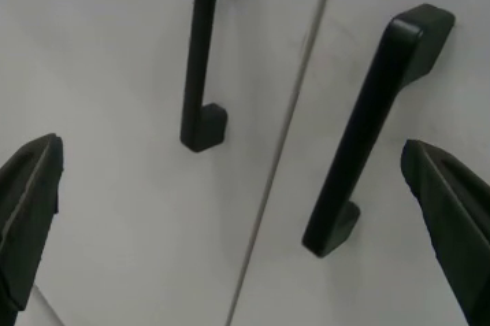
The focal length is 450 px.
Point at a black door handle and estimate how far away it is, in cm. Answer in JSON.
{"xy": [418, 28], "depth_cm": 12.6}
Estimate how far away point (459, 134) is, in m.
0.145
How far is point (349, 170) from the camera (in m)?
0.155
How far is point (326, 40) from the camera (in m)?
0.168
